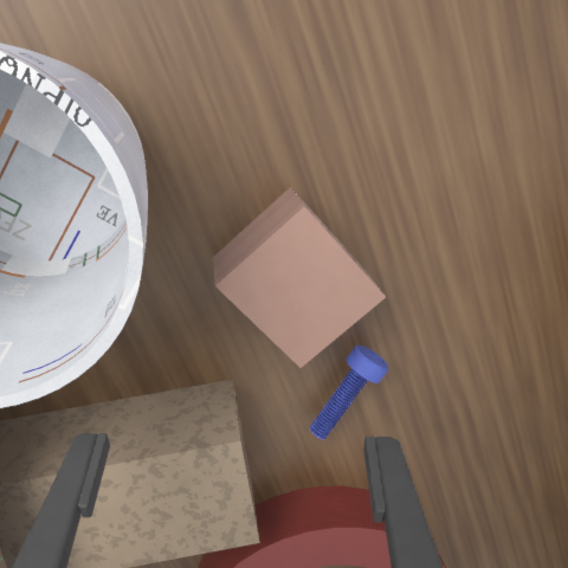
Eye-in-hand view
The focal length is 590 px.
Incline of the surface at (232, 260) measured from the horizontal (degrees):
90°
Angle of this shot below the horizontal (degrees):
67°
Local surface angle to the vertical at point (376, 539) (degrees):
90°
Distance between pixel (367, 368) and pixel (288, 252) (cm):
6.1 cm
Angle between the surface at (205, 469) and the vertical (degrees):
90°
